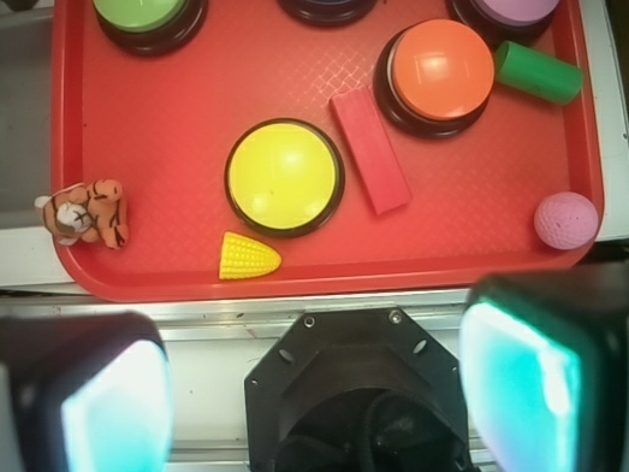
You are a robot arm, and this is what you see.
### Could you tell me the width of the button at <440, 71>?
7.2 cm.

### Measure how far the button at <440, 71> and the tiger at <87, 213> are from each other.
25.5 cm.

